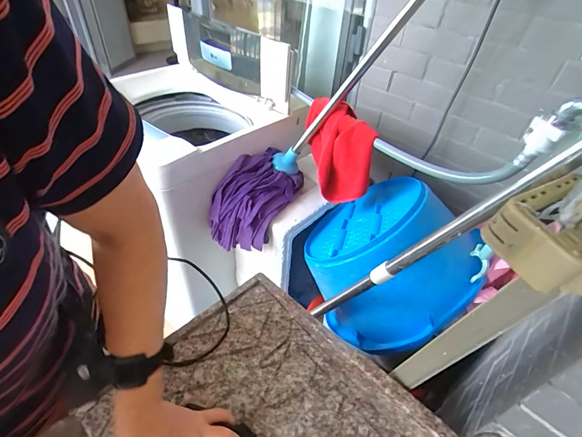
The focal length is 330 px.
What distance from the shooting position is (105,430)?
0.399 metres

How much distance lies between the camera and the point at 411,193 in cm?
66.3

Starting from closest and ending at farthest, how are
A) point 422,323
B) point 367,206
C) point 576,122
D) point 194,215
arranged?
point 576,122, point 422,323, point 367,206, point 194,215

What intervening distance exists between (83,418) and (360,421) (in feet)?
1.192

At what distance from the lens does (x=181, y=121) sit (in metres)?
1.192

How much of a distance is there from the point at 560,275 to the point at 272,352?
1.268ft

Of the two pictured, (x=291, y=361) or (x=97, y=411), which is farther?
(x=291, y=361)

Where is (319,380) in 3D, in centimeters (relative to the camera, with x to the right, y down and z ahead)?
(4.2, 24.4, 49.0)

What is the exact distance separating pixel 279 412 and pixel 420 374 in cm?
19.8

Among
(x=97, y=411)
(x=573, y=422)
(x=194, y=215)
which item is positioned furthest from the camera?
(x=194, y=215)

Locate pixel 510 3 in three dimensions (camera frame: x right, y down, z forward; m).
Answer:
(0.377, -0.369, 0.559)

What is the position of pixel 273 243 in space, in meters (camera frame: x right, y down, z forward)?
(-0.043, 0.061, 0.788)

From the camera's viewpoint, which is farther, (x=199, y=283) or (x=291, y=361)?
(x=199, y=283)

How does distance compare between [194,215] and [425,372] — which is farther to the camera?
[194,215]

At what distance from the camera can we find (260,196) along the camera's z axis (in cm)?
78.1

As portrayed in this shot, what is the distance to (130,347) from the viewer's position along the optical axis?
356mm

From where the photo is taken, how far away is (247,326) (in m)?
0.518

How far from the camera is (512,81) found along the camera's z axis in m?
0.619

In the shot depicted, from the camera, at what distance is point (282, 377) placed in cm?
48.2

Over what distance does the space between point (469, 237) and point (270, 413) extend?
46.4cm

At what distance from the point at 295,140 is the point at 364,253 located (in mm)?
491

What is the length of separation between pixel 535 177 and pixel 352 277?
34.5 cm

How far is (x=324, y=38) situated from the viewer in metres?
1.058
